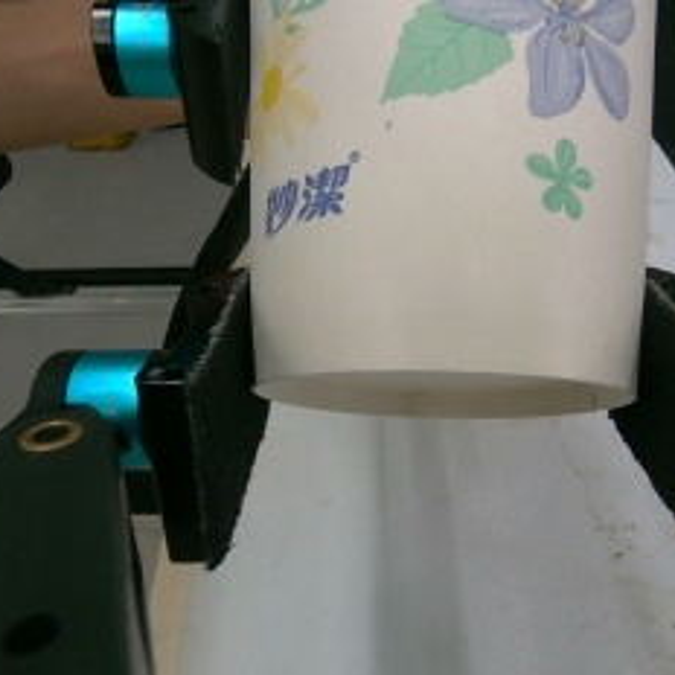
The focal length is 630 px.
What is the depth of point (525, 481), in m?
0.239
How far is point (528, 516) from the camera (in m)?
0.227
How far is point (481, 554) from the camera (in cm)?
21.5
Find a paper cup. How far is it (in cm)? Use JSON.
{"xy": [452, 112], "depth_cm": 7.4}
